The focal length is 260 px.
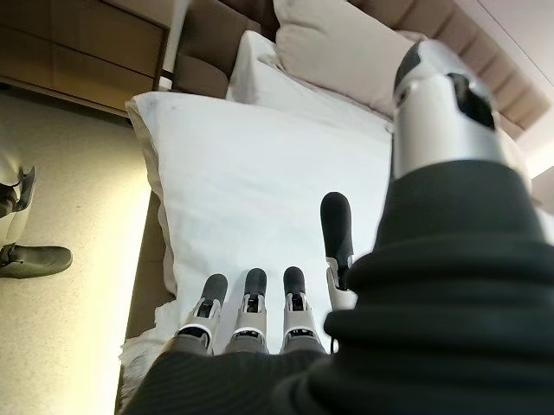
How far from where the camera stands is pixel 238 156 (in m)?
0.32

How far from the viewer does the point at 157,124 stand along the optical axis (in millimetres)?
318

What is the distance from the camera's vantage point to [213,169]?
29.3 centimetres

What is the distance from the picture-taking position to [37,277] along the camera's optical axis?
0.49 metres

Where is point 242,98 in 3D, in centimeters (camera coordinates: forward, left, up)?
(66.0, 7.2, 27.4)

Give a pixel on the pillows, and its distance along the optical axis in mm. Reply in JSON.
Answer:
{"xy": [334, 43], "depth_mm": 802}

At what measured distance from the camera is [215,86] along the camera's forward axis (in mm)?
823

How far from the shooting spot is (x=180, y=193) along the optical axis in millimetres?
263

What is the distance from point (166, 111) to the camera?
1.108ft

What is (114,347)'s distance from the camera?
1.563ft

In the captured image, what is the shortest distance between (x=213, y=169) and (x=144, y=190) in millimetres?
489

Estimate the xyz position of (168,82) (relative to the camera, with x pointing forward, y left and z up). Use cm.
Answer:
(77.2, 29.9, 36.4)
